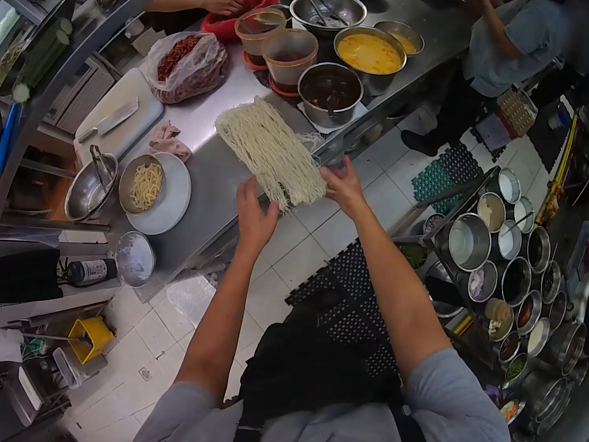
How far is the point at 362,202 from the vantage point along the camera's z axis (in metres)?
0.52

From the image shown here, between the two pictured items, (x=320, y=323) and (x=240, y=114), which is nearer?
(x=240, y=114)

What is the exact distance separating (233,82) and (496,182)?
909 mm

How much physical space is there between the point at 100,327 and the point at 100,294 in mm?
293

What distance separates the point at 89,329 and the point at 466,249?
2.29 meters

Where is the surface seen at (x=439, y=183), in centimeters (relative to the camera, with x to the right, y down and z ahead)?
(91.7, -24.7, 134.4)

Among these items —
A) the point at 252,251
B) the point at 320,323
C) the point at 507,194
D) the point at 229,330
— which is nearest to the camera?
the point at 229,330

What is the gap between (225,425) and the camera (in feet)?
0.63

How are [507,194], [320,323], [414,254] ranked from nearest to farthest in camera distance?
1. [507,194]
2. [414,254]
3. [320,323]

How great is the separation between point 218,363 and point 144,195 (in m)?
0.47

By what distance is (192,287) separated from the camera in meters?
1.08

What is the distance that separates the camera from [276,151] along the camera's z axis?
1.968 feet

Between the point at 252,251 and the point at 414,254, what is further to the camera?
the point at 414,254

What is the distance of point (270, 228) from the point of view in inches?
19.70

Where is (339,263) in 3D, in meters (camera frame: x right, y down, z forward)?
(0.264, 0.244, 1.401)

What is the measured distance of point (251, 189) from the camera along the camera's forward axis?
0.52 meters

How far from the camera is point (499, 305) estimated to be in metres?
0.47

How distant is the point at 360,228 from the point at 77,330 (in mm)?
2018

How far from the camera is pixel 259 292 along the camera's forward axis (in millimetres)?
1427

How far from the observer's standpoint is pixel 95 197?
622 mm

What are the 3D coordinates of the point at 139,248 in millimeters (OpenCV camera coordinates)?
(-472, 79, 637)

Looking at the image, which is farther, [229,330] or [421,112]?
[421,112]

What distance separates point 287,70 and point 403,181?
3.616 ft
